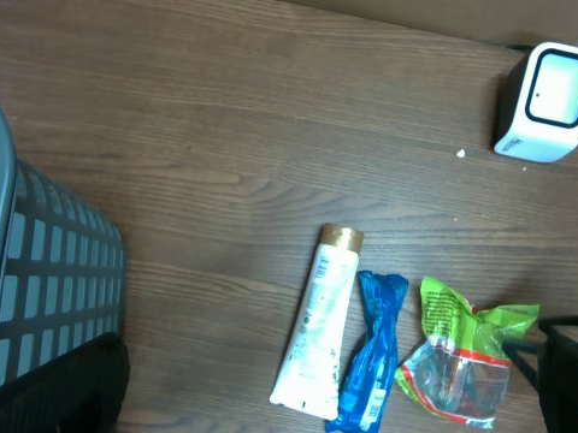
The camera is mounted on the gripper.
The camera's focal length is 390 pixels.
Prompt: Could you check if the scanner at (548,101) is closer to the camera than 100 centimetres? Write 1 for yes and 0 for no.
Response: 1

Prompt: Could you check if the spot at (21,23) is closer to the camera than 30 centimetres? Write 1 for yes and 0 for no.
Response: 0

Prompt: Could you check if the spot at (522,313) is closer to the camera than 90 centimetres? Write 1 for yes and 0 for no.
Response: 1

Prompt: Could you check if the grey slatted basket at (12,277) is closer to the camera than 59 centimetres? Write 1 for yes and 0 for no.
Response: 1

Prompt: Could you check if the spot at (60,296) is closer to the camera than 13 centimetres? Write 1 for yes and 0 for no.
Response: 0

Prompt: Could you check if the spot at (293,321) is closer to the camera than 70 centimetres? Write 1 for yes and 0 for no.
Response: 1

